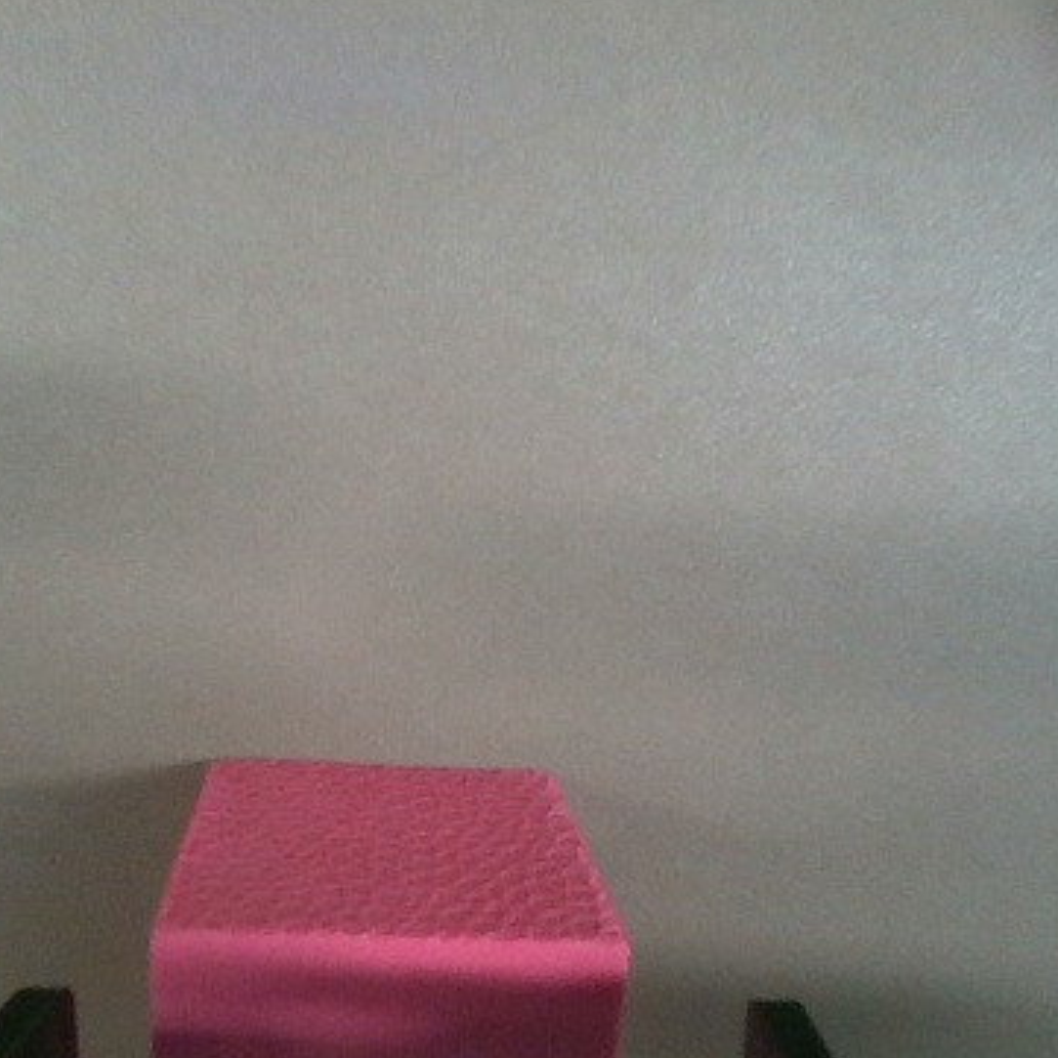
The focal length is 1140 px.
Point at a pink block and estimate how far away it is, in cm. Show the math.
Location: (394, 953)
Edges: (152, 1039), (615, 1043)
Span in pixels = sqrt((615 - 152)**2 + (1043 - 1039)**2) = 463 px
Real span ~ 5.8 cm
Depth = focal length * real span / span in pixels = 1140 * 5.8 / 463 = 14.3 cm
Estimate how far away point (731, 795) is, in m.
0.203
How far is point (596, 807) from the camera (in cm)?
20.1
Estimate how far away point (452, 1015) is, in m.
0.141
